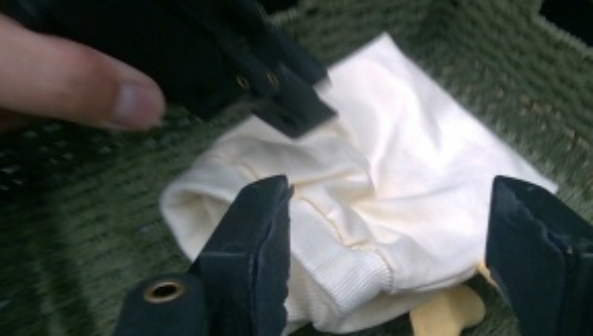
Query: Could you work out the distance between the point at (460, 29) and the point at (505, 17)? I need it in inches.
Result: 1.9
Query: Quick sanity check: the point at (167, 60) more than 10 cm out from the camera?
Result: yes
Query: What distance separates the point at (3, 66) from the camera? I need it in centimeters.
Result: 12.8
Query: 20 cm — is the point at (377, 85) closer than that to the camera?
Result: no
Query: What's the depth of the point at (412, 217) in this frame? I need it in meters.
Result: 0.223
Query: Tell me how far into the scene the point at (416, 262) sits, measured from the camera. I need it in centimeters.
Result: 19.7
